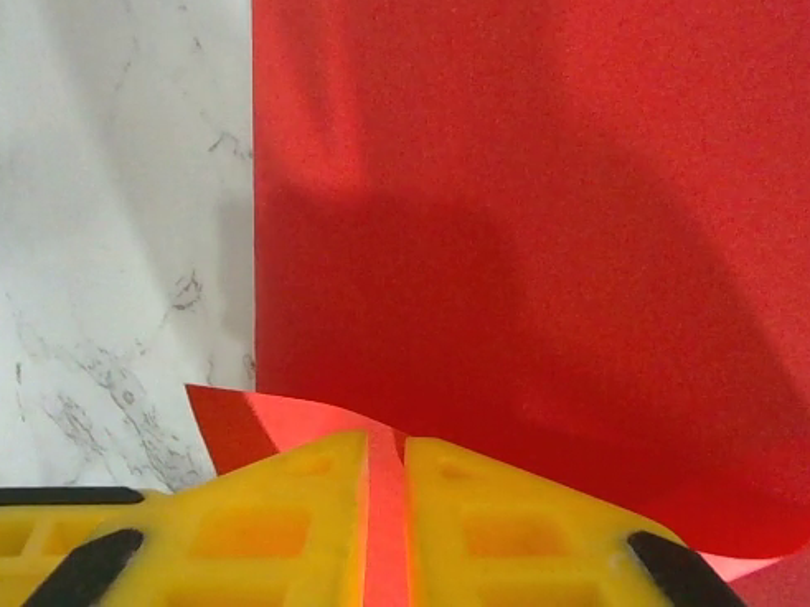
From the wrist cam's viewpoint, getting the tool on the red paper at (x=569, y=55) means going up.
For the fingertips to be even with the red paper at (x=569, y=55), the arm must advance 1.7 cm.
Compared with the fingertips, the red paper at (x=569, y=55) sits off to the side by 2.4 cm right.
